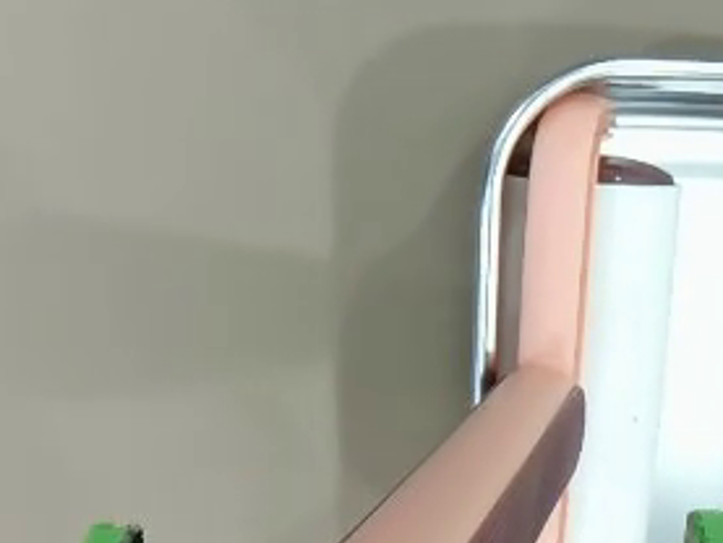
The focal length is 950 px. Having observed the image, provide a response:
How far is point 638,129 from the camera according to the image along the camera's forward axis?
0.248m

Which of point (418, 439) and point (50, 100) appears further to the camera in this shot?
point (418, 439)

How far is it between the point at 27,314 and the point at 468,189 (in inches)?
4.87

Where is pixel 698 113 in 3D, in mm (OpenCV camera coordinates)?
(91, -43, 243)

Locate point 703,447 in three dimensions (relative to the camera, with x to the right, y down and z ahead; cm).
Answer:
(10.1, 5.2, 26.6)

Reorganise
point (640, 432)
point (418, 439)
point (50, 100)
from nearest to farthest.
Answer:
point (640, 432), point (50, 100), point (418, 439)

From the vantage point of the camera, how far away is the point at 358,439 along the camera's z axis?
0.259m

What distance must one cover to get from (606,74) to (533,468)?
8.3 cm

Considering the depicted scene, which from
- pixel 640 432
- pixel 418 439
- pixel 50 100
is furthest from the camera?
pixel 418 439

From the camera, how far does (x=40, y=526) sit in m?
0.258

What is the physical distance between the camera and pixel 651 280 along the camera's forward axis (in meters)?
0.208

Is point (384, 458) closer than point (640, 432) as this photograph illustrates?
No

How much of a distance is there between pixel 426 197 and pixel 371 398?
5.7cm

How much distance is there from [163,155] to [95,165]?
1.8 centimetres

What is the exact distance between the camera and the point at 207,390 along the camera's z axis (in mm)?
254

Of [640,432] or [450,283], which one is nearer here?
[640,432]

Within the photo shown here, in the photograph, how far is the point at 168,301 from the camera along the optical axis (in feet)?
0.818

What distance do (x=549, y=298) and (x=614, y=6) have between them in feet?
0.315

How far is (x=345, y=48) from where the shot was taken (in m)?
0.242

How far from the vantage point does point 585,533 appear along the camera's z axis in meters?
0.218

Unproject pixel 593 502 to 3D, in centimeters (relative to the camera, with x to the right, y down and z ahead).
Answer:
(5.5, 5.5, 21.6)

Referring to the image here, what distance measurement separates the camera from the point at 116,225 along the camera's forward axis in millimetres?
245

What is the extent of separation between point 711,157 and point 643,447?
0.086 meters
